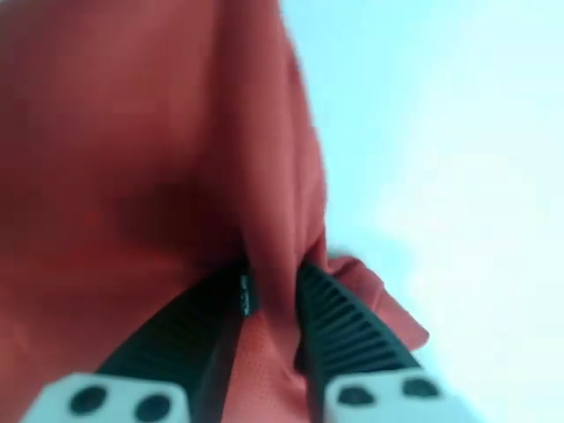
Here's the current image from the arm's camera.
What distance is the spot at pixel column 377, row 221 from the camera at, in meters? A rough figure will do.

0.13 m.

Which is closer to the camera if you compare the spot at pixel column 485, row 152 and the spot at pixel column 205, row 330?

The spot at pixel column 205, row 330.

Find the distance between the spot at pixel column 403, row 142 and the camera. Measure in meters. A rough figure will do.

0.12 m.

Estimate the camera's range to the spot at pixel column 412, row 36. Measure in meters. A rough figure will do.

0.11 m.

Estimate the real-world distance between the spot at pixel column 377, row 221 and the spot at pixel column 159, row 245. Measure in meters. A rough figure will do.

0.07 m.

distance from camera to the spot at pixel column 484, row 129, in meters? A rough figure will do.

0.12 m.

